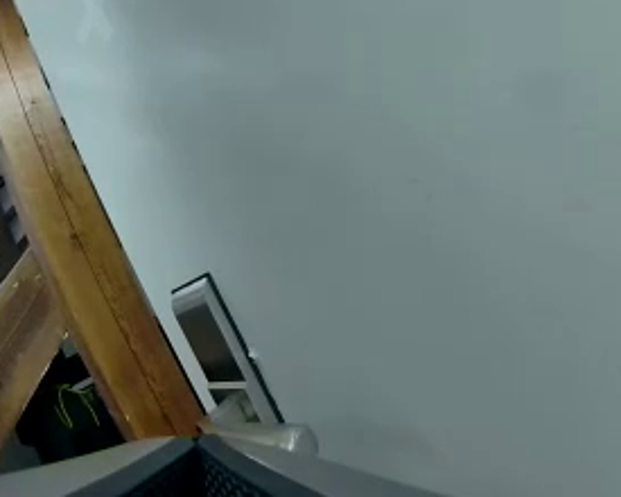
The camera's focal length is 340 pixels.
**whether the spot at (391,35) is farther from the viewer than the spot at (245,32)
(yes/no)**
No.

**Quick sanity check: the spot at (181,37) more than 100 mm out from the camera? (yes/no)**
Yes.

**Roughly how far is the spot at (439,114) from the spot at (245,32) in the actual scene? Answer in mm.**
~120 mm.

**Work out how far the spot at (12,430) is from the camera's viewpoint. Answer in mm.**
~459 mm.

